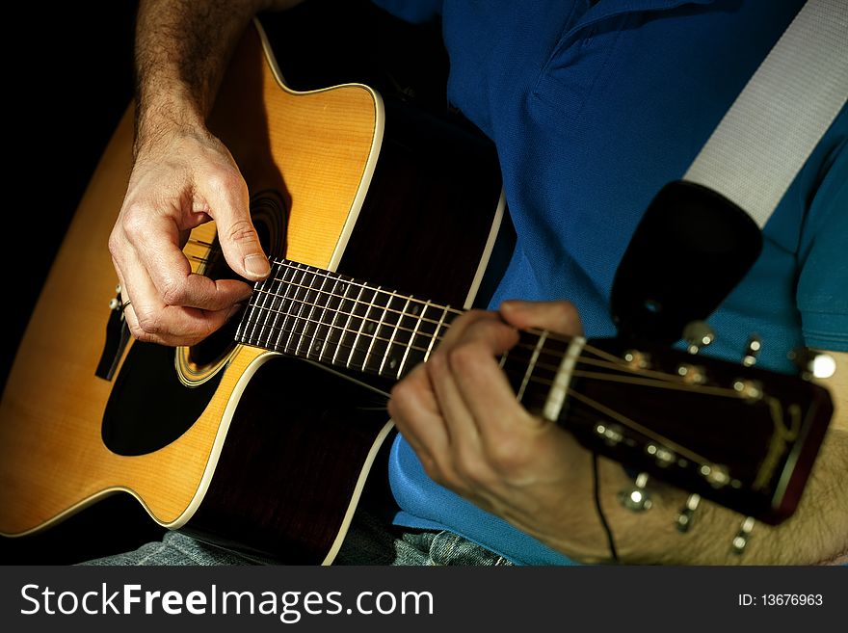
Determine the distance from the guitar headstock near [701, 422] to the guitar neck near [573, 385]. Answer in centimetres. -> 10.2 cm.
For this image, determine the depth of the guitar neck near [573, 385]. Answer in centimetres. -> 72.8 cm.
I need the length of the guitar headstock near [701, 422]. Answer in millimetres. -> 195 mm.
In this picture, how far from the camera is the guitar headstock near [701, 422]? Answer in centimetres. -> 68.7 cm.
